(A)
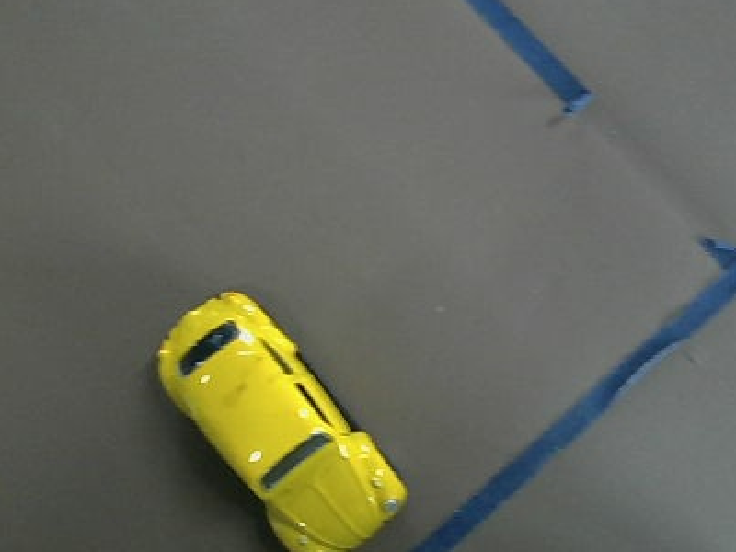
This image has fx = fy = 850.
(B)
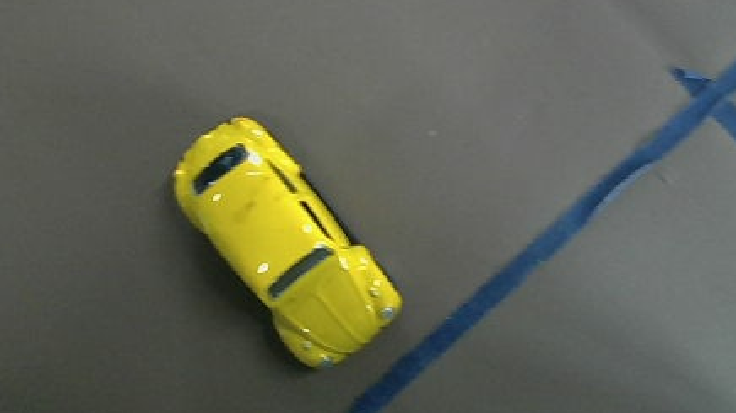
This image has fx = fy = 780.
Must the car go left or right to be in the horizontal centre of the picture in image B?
right
